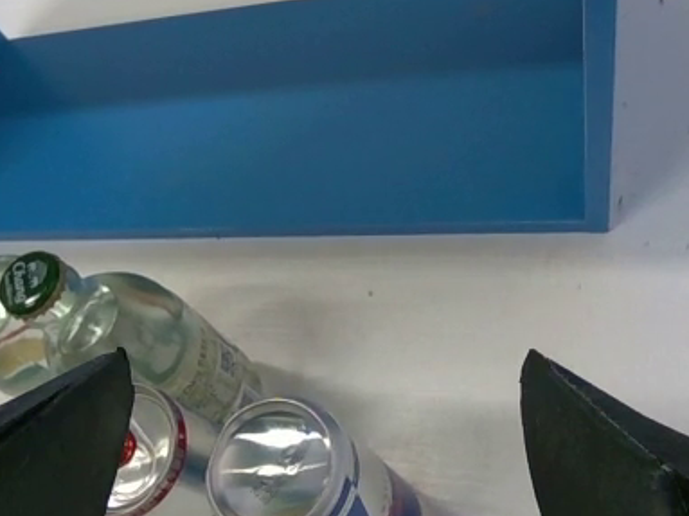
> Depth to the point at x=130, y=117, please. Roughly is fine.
532 millimeters.
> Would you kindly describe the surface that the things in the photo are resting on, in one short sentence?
They are resting on a plain whitish surface with a few small dark specks.
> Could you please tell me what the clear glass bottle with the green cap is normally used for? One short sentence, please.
It is normally used for holding a drink.
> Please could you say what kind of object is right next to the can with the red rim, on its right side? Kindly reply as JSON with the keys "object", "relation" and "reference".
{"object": "silver and blue can", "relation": "next to, on the right of", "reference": "can with the red rim"}
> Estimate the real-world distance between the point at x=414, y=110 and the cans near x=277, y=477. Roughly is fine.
285 millimeters.
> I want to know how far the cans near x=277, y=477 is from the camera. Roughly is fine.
231 millimeters.
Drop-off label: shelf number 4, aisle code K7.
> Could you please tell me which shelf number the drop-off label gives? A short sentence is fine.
The label gives shelf number 4.
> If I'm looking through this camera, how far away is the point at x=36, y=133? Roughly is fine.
557 millimeters.
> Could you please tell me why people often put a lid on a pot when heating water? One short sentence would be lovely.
A lid keeps the heat in, so the water boils faster.
